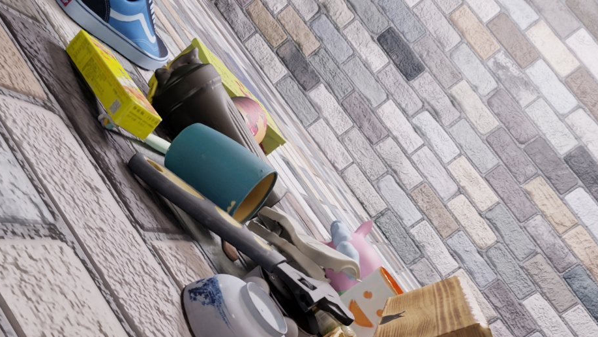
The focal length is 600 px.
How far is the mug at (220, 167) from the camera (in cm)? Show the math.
Opposite edges: (176, 136), (265, 201)
Physical size across the line of sight: about 12.2 cm
Size in pixels = sqrt((265 - 176)^2 + (201 - 136)^2) = 110 px
Depth = focal length * physical size / size in pixels = 600 * 12.2 / 110 = 66.5 cm
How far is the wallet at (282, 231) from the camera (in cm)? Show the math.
Opposite edges: (264, 207), (312, 262)
Physical size across the line of sight: about 10.8 cm
Size in pixels = sqrt((312 - 264)^2 + (262 - 207)^2) = 73 px
Depth = focal length * physical size / size in pixels = 600 * 10.8 / 73 = 88.8 cm
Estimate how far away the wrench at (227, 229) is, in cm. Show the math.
Opposite edges: (130, 157), (350, 324)
Physical size across the line of sight: about 27.2 cm
Size in pixels = sqrt((350 - 130)^2 + (324 - 157)^2) = 276 px
Depth = focal length * physical size / size in pixels = 600 * 27.2 / 276 = 59.1 cm
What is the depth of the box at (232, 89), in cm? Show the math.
Opposite edges: (187, 46), (280, 146)
Physical size across the line of sight: about 24.2 cm
Size in pixels = sqrt((280 - 187)^2 + (146 - 46)^2) = 137 px
Depth = focal length * physical size / size in pixels = 600 * 24.2 / 137 = 106.0 cm
